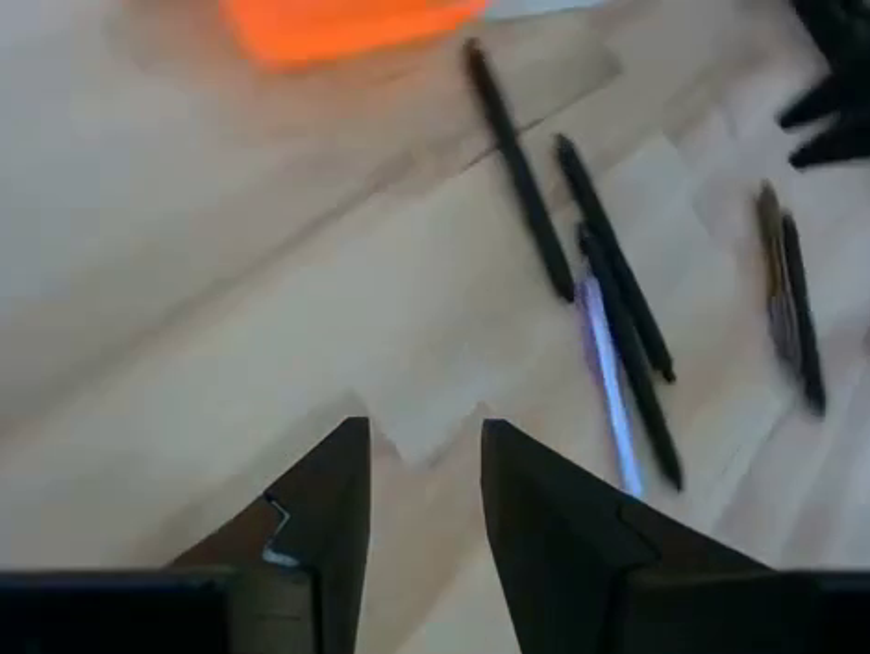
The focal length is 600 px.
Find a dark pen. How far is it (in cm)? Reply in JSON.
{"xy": [595, 251], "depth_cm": 31.8}
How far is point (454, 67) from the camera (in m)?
0.330
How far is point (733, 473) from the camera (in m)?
0.327
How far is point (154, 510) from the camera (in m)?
0.202
